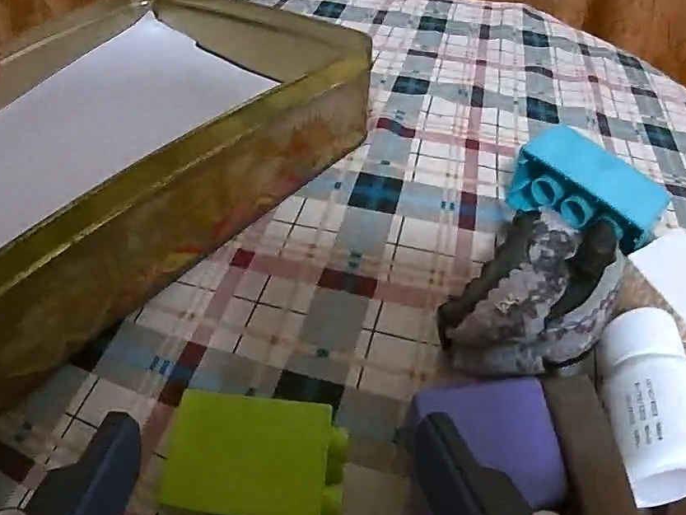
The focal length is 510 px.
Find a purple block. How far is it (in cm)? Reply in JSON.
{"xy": [504, 418], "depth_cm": 12.4}
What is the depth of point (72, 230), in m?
0.14
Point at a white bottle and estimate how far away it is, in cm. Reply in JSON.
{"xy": [655, 399], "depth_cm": 10.6}
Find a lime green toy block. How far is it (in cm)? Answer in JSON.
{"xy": [252, 470], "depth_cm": 11.0}
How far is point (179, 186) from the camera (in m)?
0.16
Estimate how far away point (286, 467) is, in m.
0.11
